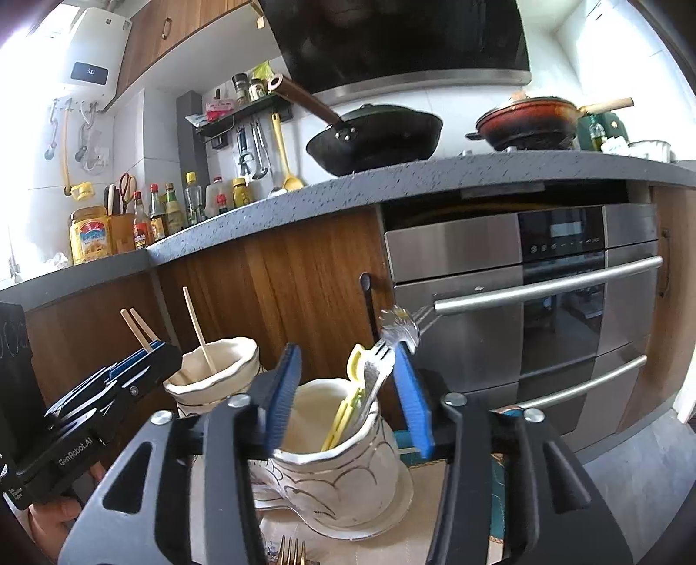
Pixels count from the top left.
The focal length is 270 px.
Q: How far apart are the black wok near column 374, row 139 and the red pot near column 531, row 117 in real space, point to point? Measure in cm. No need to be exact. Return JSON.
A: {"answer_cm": 38}
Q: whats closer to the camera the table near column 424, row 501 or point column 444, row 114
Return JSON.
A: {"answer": "table near column 424, row 501"}
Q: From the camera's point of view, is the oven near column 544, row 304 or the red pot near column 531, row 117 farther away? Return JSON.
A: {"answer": "red pot"}
